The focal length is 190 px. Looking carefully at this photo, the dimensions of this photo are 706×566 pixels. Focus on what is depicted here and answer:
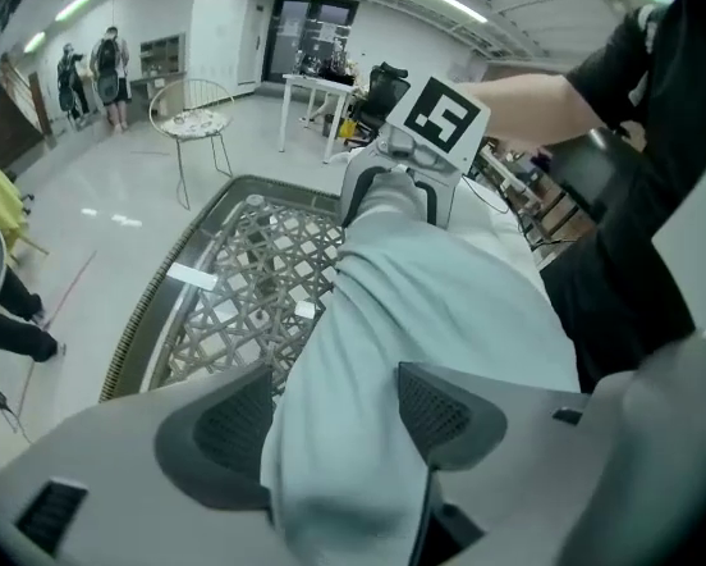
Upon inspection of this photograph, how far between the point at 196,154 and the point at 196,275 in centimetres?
206.3

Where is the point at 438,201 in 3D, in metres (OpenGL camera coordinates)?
(0.099, 0.092, -0.202)

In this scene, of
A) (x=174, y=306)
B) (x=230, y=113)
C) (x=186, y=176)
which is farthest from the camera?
(x=230, y=113)

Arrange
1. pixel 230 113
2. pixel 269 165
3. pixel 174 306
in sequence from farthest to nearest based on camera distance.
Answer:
1. pixel 230 113
2. pixel 269 165
3. pixel 174 306

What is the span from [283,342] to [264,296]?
0.215 feet

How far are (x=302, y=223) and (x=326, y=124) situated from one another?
109.11 inches

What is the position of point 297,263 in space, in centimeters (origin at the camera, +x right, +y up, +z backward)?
(-8.3, 2.9, -27.9)

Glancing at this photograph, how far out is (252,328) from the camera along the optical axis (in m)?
0.211

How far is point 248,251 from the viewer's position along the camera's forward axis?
260 millimetres

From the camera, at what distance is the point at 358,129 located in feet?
8.382

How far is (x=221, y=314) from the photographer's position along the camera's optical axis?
204mm

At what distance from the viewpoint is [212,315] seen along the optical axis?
7.80 inches

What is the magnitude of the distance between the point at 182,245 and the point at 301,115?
3803mm

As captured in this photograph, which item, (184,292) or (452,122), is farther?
(184,292)

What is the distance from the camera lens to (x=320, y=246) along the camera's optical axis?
0.308m

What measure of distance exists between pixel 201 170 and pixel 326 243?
172.9 cm

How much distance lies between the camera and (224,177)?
1229 mm

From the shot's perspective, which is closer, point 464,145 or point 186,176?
point 464,145

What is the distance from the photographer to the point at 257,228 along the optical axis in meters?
0.286

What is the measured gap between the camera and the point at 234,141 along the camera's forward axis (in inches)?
62.29

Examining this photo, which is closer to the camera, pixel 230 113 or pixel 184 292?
pixel 184 292

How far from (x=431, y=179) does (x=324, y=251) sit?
0.189 meters

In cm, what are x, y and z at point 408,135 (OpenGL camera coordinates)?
(5.5, 14.0, -15.2)
